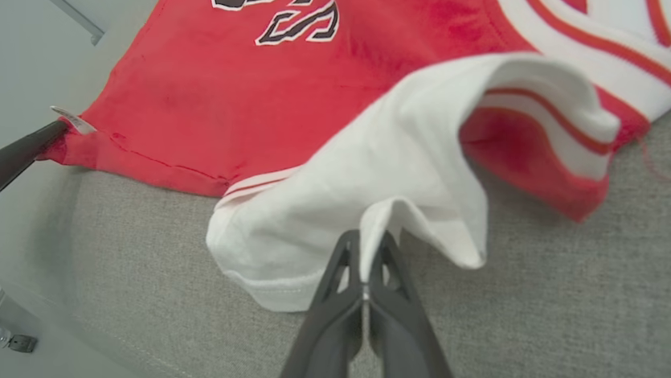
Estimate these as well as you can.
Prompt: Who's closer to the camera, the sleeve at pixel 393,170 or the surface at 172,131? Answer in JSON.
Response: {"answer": "sleeve at pixel 393,170"}

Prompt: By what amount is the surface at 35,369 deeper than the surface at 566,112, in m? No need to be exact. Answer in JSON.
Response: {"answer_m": 0.89}

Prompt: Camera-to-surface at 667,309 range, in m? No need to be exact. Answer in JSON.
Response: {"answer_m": 0.09}

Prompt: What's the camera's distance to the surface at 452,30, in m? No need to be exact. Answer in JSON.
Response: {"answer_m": 0.15}

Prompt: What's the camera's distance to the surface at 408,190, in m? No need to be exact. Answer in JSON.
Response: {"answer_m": 0.10}

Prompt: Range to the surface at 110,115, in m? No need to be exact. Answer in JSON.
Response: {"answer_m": 0.33}

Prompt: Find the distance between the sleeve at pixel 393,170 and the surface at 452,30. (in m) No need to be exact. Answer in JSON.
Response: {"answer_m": 0.08}

